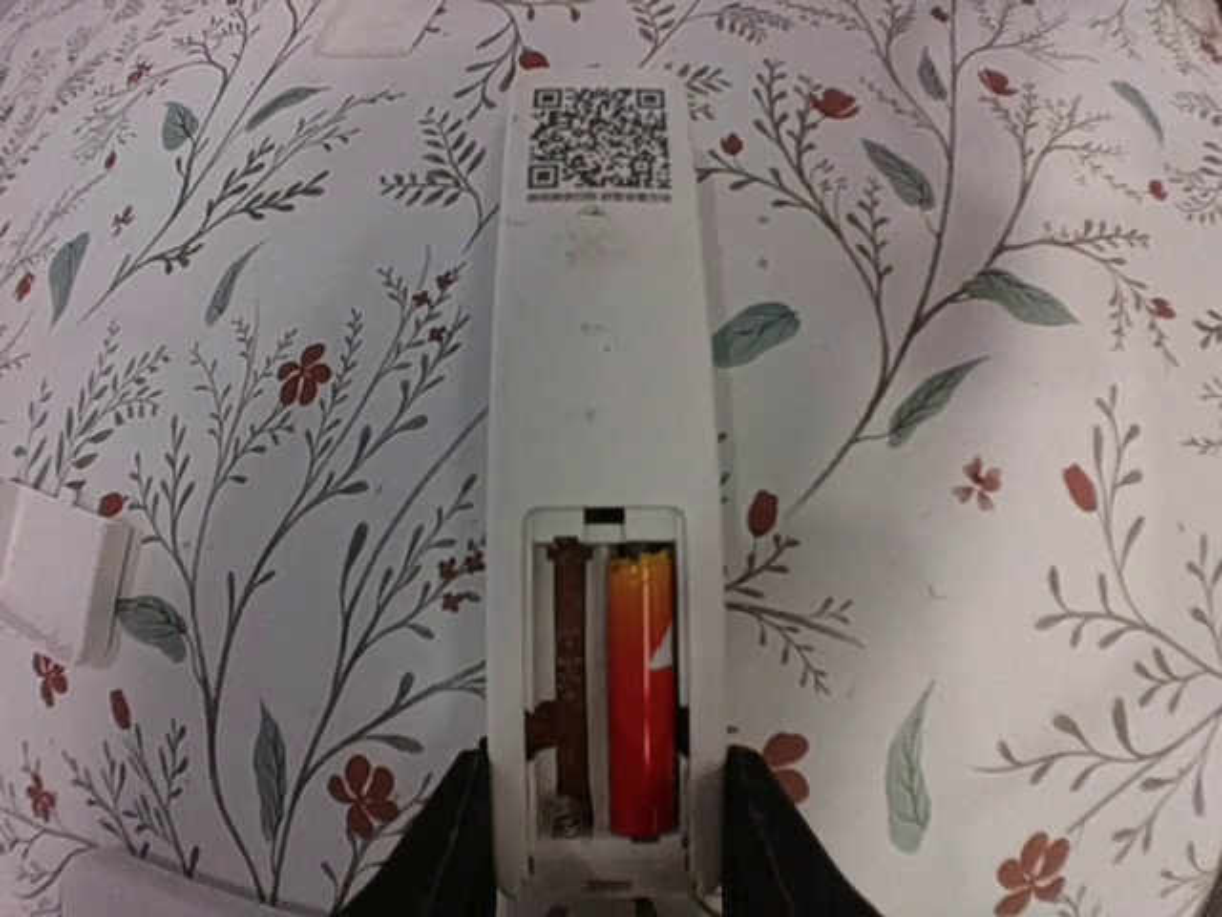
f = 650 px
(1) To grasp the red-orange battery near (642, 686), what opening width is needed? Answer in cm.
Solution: About 1.0 centimetres
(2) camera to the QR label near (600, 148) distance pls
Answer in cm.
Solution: About 10.9 centimetres
